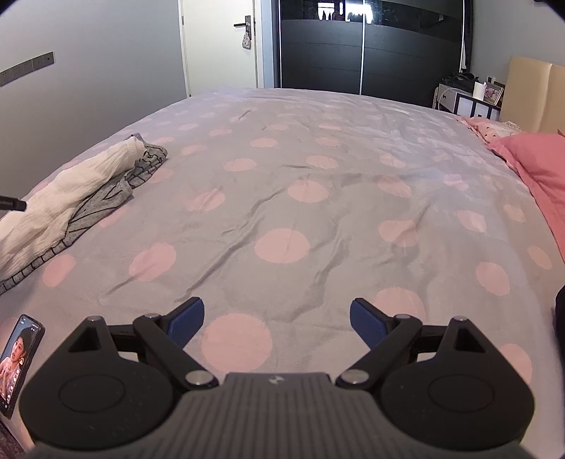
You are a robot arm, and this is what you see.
can see the dark wardrobe = Y
range the spot at pixel <447, 130> to the bed at pixel <318, 198> = 0.838 metres
door pixel = <219, 46>
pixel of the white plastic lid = No white plastic lid in view
